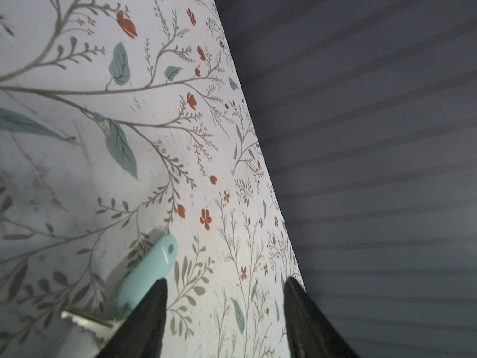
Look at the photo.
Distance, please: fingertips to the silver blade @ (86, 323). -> 2.4 inches
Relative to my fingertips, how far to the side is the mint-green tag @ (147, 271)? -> left: 1.6 inches
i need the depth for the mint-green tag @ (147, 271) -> 4.6 inches
